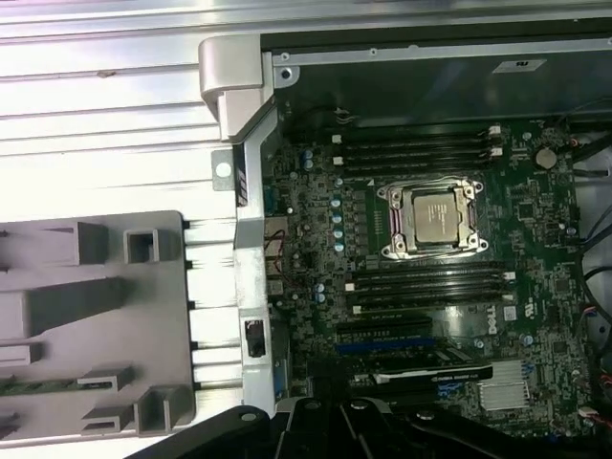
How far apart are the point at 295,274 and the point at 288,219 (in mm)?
52

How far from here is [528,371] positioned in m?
0.354

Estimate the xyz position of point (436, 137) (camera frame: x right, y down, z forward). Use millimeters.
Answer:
(126, -94, 361)

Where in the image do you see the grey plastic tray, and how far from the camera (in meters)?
(159, 325), 0.364 meters

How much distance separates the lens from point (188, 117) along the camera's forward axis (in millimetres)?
378

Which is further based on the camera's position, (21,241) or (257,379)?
(21,241)

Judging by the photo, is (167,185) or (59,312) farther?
(167,185)

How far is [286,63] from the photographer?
0.212 metres

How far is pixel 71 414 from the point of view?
0.357m

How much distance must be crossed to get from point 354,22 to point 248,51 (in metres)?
0.222

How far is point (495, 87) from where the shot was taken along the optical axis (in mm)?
280

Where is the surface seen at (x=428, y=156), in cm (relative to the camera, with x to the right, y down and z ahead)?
(11.9, -7.5, 36.0)

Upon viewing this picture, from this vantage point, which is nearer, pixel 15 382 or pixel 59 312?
pixel 59 312

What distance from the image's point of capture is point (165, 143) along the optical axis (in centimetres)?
37.7

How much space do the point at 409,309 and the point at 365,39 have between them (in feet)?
0.785

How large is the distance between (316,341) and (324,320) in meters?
0.021

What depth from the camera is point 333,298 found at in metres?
0.356

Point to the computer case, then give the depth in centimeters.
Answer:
[250, 288], 20.4 centimeters

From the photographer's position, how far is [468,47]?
0.214 metres
